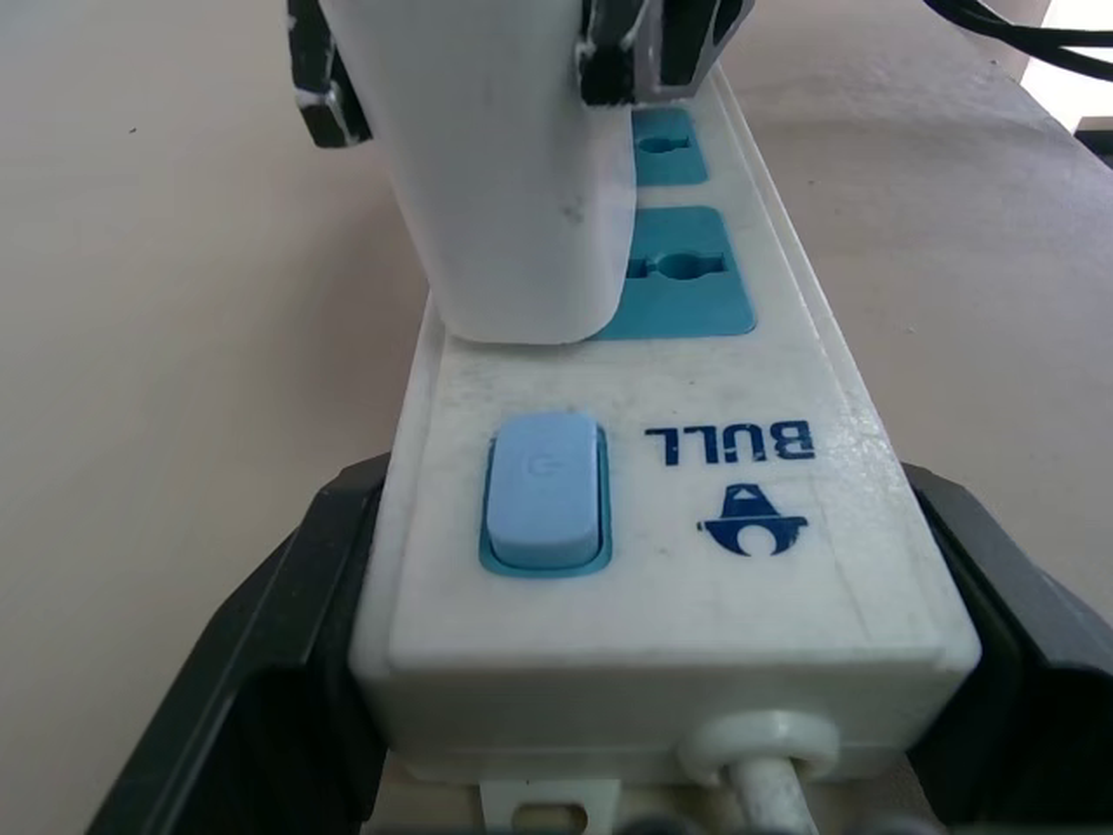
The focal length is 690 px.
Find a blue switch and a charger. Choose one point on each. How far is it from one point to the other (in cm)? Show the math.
Blue switch: at (545, 494), depth ≈ 6.9 cm
Charger: at (503, 176), depth ≈ 6.7 cm
Gap across the image ≈ 3.2 cm
Depth gap = 6.9 - 6.7 = 0.2 cm
Total distance = √(gap across the image² + depth gap²) = √(3.2² + 0.2²) = 3.2 cm
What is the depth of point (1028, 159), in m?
0.189
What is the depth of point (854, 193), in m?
0.180
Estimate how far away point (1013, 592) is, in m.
0.064
